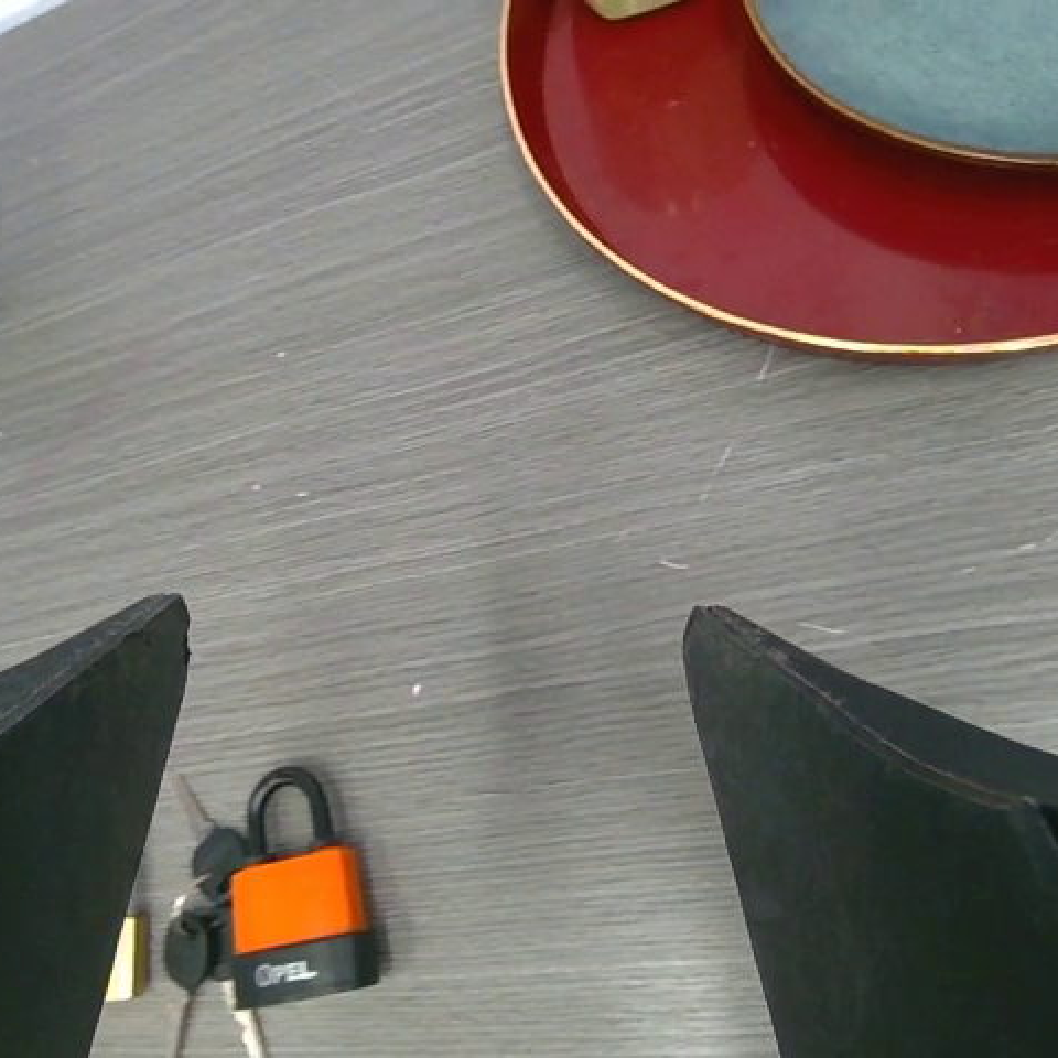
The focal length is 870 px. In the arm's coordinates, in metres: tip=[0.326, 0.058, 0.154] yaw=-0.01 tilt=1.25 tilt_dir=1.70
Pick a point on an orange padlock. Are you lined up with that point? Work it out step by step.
Orange padlock: at (303, 935)
Where the gripper would land if it went straight down: (602, 726)
Error right in the image ≈ -0.091 m
Error up in the image ≈ -0.062 m
Image right, in the arm's axes = (cos(yaw), sin(yaw)) = (cos(-0.01), sin(-0.01)) = (1.000, -0.010)
Image up, in the arm's axes = (-sin(yaw), cos(yaw)) = (0.010, 1.000)
Move = error right × image right + error up × image up = -0.091 × (1.000, -0.010) + (-0.062) × (0.010, 1.000) = (-0.092, -0.061) m
Goal = tip + move = (0.326, 0.058) + (-0.092, -0.061) = (0.234, -0.003) m
Distance to move = √((-0.092)² + (-0.061)²) = 0.110 m
Lined up (within 0.02 m)? 0.110 ≥ 0.02, so no
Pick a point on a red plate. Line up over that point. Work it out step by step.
Red plate: at (807, 230)
Where the gripper would land if it went straight down: (602, 726)
Error right in the image ≈ 0.079 m
Error up in the image ≈ 0.156 m
Image right, in the arm's axes = (cos(yaw), sin(yaw)) = (cos(-0.01), sin(-0.01)) = (1.000, -0.010)
Image up, in the arm's axes = (-sin(yaw), cos(yaw)) = (0.010, 1.000)
Move = error right × image right + error up × image up = 0.079 × (1.000, -0.010) + 0.156 × (0.010, 1.000) = (0.081, 0.155) m
Goal = tip + move = (0.326, 0.058) + (0.081, 0.155) = (0.407, 0.213) m
Distance to move = √(0.081² + 0.155²) = 0.175 m
Lined up already (within 0.02 m)? 0.175 ≥ 0.02, so no
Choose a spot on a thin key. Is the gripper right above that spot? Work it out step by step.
Thin key: at (245, 1019)
Where the gripper would land if it went straight down: (602, 726)
Error right in the image ≈ -0.123 m
Error up in the image ≈ -0.090 m
Image right, in the arm's axes = (cos(yaw), sin(yaw)) = (cos(-0.01), sin(-0.01)) = (1.000, -0.010)
Image up, in the arm's axes = (-sin(yaw), cos(yaw)) = (0.010, 1.000)
Move = error right × image right + error up × image up = -0.123 × (1.000, -0.010) + (-0.090) × (0.010, 1.000) = (-0.124, -0.089) m
Goal = tip + move = (0.326, 0.058) + (-0.124, -0.089) = (0.202, -0.031) m
Distance to move = √((-0.124)² + (-0.089)²) = 0.153 m
Lined up (within 0.02 m)? 0.153 ≥ 0.02, so no
